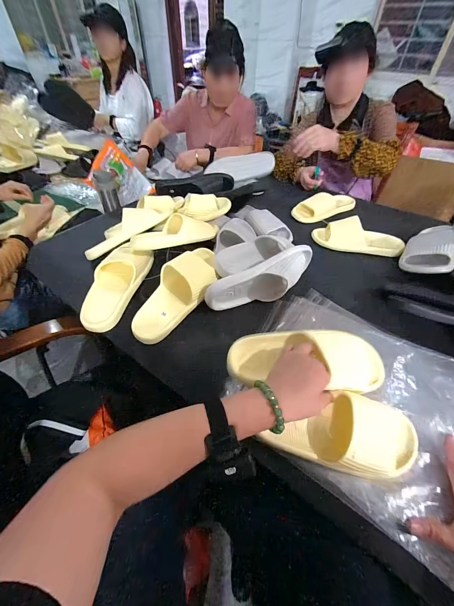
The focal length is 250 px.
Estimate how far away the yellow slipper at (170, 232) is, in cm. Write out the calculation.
Edges: (130, 242), (216, 225)
Real size across the line of sight ~ 22.0 cm
Size in the image = sqrt((216 - 130)**2 + (242 - 225)**2) = 88 px
Depth = focal length * real size / size in the image = 250 * 22.0 / 88 = 62.5 cm
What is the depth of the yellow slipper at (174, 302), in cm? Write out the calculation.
Edges: (206, 248), (142, 343)
Real size across the line of sight ~ 24.6 cm
Size in the image = sqrt((206 - 142)**2 + (343 - 248)**2) = 115 px
Depth = focal length * real size / size in the image = 250 * 24.6 / 115 = 53.5 cm
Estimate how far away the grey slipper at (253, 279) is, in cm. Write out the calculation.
Edges: (205, 303), (312, 255)
Real size across the line of sight ~ 25.5 cm
Size in the image = sqrt((312 - 205)**2 + (303 - 255)**2) = 117 px
Depth = focal length * real size / size in the image = 250 * 25.5 / 117 = 54.5 cm
